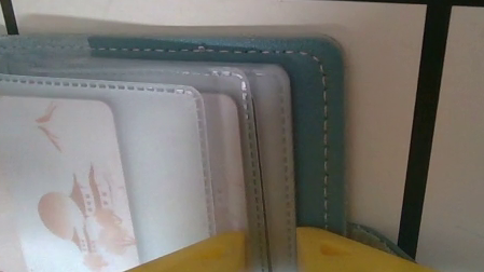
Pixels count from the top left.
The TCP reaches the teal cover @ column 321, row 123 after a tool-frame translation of 1.0 centimetres right, 3.1 centimetres up and 0.4 centimetres forward.
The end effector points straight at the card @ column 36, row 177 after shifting 5.4 centimetres left and 1.2 centimetres up.
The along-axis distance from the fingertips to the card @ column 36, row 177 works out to 1.0 centimetres.
